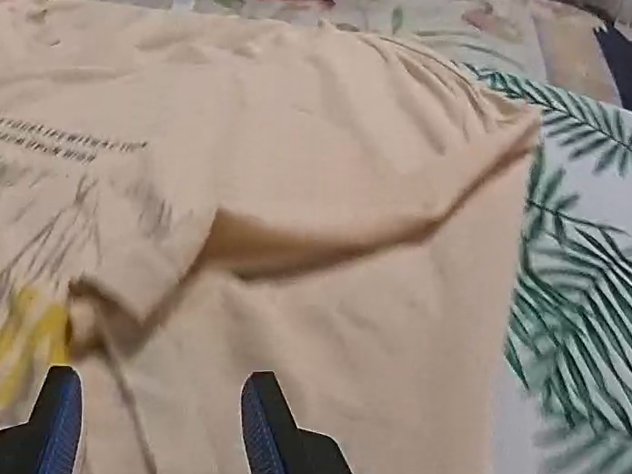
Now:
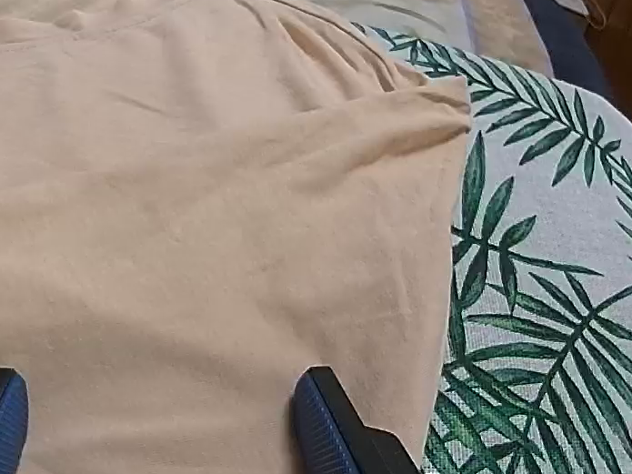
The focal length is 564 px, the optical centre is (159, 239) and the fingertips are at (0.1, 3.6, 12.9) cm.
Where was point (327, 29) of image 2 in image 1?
[432, 65]
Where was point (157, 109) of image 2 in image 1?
[322, 117]
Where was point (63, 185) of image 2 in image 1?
[264, 161]
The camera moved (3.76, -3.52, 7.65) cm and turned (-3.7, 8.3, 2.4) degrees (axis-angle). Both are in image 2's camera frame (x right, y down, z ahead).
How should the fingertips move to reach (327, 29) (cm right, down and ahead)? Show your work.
In image 1: (432, 65)
Lens distortion: too large to triangulate
Depth ≈ 21.5 cm
Right of the camera ≈ 7.0 cm
Down from the camera ≈ -8.7 cm
Offset = (right, down, depth) - fingertips = (7.0, -8.7, 21.5) - (0.1, 3.6, 12.9) = (6.9, -12.3, 8.6) cm
Would closing now pinch that exact spot? no
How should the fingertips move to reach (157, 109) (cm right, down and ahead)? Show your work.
In image 1: (322, 117)
Lens distortion: too large to triangulate
Depth ≈ 18.4 cm
Right of the camera = (x - centre x) * depth / focal length = (157 - 159) * 18.4 / 564 = -0.1 cm
Down from the camera = (y - centre y) * depth / focal length = (109 - 239) * 18.4 / 564 = -4.2 cm
Offset = (right, down, depth) - fingertips = (-0.1, -4.2, 18.4) - (0.1, 3.6, 12.9) = (-0.2, -7.8, 5.5) cm
Would closing now pinch that exact spot? no
